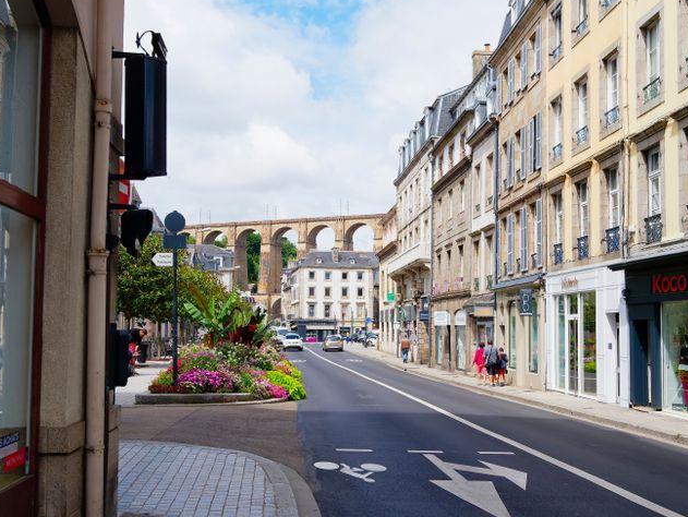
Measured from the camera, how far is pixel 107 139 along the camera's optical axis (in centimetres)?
532

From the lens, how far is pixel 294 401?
18.8 metres

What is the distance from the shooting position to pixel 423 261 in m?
47.3

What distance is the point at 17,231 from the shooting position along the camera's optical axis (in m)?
4.55

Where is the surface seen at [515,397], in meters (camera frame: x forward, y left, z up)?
(22.11, -5.01, -4.07)

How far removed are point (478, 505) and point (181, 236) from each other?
10652 mm

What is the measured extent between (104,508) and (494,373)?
23.5 m

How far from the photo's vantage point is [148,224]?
594cm

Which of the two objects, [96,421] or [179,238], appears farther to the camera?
[179,238]

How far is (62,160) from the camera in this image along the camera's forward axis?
487 centimetres

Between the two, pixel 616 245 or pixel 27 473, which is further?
pixel 616 245

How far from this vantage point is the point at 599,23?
2144cm

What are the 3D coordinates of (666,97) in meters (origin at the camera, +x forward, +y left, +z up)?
(17.63, -7.43, 3.69)

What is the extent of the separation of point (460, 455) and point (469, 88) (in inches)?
1209

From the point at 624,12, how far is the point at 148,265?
2318 cm

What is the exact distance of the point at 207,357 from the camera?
63.9ft

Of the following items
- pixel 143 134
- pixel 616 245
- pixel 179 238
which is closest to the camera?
pixel 143 134

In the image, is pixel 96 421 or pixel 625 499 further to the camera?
pixel 625 499

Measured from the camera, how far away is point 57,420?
4715 millimetres

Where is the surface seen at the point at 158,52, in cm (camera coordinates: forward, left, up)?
(584, 140, 155)

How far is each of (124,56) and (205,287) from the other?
3314cm

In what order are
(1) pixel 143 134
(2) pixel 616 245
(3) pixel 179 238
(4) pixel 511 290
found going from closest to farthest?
(1) pixel 143 134 < (3) pixel 179 238 < (2) pixel 616 245 < (4) pixel 511 290

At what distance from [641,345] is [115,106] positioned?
16.0 m
